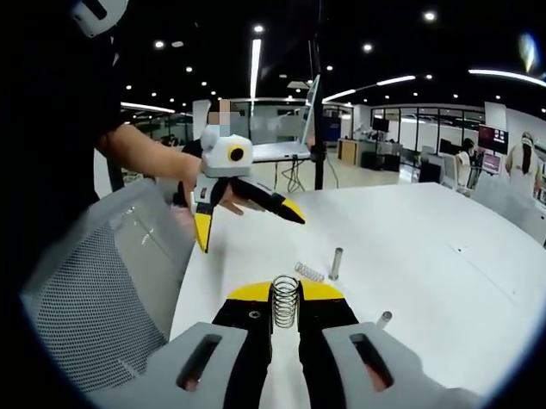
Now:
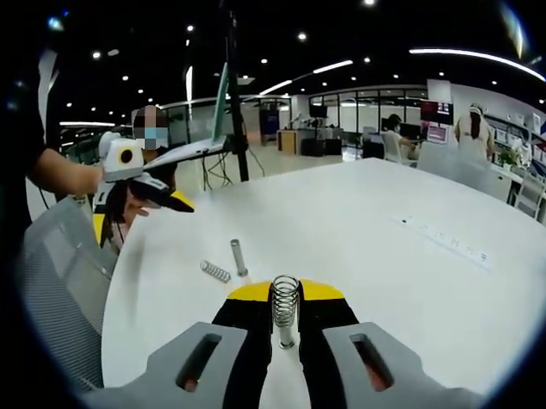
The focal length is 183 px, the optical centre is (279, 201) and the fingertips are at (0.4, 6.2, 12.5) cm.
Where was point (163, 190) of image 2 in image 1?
[273, 196]
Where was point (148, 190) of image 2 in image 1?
[254, 192]
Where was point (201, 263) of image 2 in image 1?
[296, 265]
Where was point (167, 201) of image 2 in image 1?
[275, 207]
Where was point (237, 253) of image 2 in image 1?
[337, 260]
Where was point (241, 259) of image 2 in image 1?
[337, 266]
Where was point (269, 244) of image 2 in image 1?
[354, 254]
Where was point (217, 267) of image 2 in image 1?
[312, 269]
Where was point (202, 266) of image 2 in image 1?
[296, 267]
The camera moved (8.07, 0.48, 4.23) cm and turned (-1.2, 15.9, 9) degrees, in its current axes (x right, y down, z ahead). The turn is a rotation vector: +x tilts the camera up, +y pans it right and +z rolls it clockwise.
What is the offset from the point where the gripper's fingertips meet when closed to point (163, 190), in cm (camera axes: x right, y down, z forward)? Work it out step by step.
Same point in image 1: (273, 196)
Lens distortion: too large to triangulate
Estimated depth ≈ 24.9 cm
Right of the camera ≈ -18.5 cm
Down from the camera ≈ -1.7 cm
Offset = (right, down, depth) − fingertips = (-18.5, -1.7, 24.9) − (0.4, 6.2, 12.5) = (-18.9, -7.9, 12.4) cm
Is that point where the fingertips would close? no
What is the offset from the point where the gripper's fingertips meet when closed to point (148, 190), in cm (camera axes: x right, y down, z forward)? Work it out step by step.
Same point in image 1: (254, 192)
Lens distortion: too large to triangulate
Estimated depth ≈ 24.2 cm
Right of the camera ≈ -21.3 cm
Down from the camera ≈ -1.8 cm
Offset = (right, down, depth) − fingertips = (-21.3, -1.8, 24.2) − (0.4, 6.2, 12.5) = (-21.7, -8.0, 11.7) cm
Is that point where the fingertips would close? no
